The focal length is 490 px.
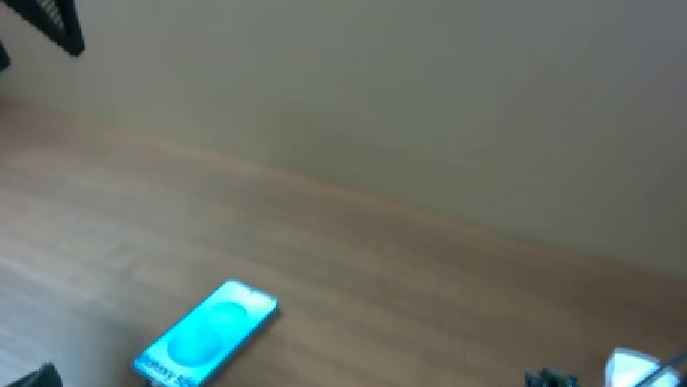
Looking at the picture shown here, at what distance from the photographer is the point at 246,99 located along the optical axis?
75.9 centimetres

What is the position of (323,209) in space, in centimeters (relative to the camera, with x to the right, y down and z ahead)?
(-3.0, 2.3, 69.4)

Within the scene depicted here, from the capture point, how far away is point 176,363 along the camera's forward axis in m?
0.412

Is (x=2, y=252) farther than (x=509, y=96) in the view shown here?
No

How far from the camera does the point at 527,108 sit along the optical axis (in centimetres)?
62.5

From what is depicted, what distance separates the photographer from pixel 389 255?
2.009ft

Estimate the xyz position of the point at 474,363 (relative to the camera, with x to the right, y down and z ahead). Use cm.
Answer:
(12.5, 16.4, 47.1)

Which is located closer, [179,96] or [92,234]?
[92,234]

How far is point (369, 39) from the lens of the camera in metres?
0.655

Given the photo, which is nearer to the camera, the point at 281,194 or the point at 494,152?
the point at 494,152

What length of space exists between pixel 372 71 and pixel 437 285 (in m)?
0.297

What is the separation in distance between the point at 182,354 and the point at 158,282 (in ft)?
0.381

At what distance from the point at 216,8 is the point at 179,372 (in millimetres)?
527

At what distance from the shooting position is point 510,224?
69.7 cm

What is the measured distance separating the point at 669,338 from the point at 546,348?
0.149 m

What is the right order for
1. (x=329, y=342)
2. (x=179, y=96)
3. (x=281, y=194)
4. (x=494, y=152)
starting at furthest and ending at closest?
(x=179, y=96), (x=281, y=194), (x=494, y=152), (x=329, y=342)

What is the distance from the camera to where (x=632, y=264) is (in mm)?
662

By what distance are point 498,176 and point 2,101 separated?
0.933 meters

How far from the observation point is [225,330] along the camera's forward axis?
0.454 m

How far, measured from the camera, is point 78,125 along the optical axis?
85.1 cm

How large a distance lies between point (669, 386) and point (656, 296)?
9.44 inches

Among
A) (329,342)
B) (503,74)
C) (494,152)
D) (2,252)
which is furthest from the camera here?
(494,152)

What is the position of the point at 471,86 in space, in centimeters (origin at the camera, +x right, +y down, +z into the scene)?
(15.9, -13.4, 63.7)
